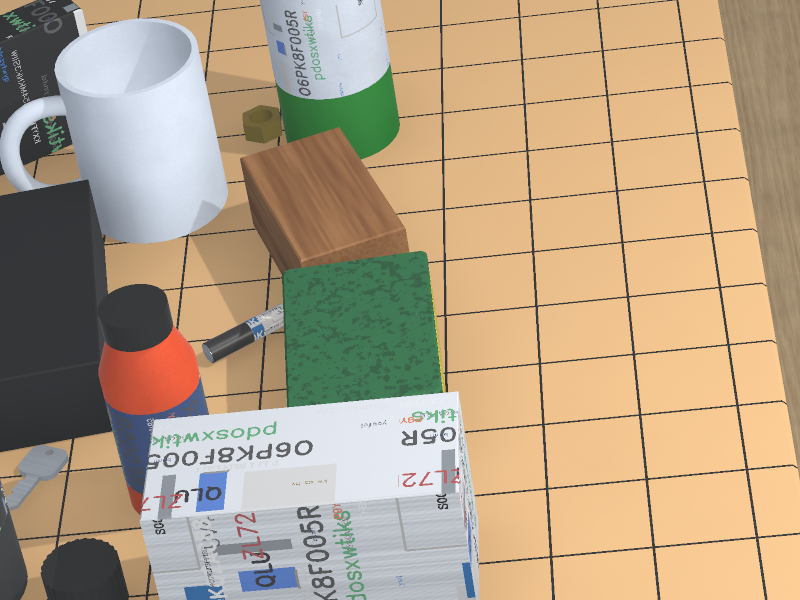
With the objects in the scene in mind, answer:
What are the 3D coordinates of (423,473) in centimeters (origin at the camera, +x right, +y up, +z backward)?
(0.9, -6.9, -107.6)

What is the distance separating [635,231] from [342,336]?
179mm

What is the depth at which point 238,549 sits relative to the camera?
1.09 metres

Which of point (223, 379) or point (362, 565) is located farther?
point (223, 379)

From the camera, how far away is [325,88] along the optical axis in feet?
4.47

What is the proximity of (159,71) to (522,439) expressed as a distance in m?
0.30

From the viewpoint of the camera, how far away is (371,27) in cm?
135.5

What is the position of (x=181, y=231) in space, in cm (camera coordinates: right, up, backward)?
(-10.9, 3.4, -135.5)

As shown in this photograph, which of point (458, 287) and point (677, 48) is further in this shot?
point (677, 48)

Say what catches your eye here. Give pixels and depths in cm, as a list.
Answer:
- sponge [361, 331]: 120.9 cm
- mug [135, 134]: 131.6 cm

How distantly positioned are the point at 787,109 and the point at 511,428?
1471 millimetres

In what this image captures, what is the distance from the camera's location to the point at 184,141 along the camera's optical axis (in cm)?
133.0

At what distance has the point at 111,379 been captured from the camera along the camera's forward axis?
1145 mm

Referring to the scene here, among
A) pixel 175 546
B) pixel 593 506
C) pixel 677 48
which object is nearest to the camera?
pixel 175 546

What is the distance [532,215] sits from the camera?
1.33 m

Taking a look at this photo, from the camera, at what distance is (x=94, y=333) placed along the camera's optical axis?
123.2 centimetres

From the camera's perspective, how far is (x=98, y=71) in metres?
1.37

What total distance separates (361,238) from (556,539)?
0.639 ft
